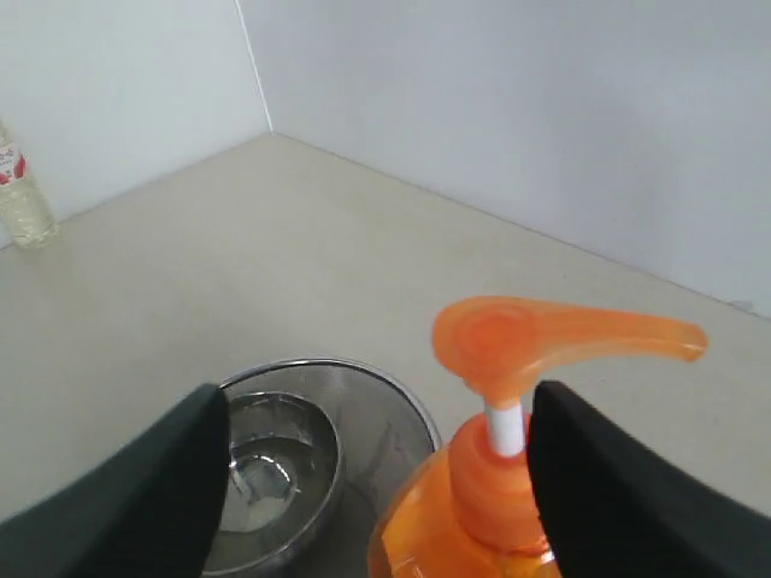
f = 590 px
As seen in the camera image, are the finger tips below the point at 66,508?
No
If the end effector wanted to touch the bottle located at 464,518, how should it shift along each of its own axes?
Right: 2.5cm, down: 6.2cm and forward: 4.0cm
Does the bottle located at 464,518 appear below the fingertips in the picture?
Yes
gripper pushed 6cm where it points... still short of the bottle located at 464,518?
No
